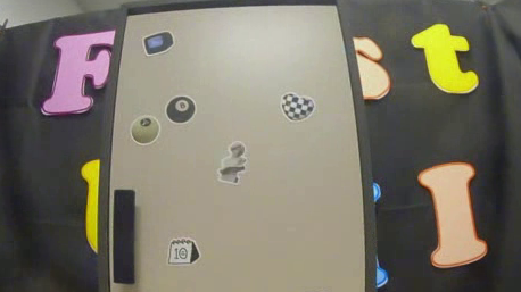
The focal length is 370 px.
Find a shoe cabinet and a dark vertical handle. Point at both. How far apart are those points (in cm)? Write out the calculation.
Shoe cabinet: at (238, 220), depth: about 47.6 cm
Dark vertical handle: at (124, 236), depth: about 46.8 cm
Gap across the image: about 15.3 cm
Depth gap = 47.6 - 46.8 = 0.8 cm
Straight-line distance = sqrt(gap across the image^2 + depth gap^2) = sqrt(15.3^2 + 0.8^2) = 15.3 cm
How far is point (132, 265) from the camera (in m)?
0.460
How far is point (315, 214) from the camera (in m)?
0.470
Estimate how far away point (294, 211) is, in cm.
47.3
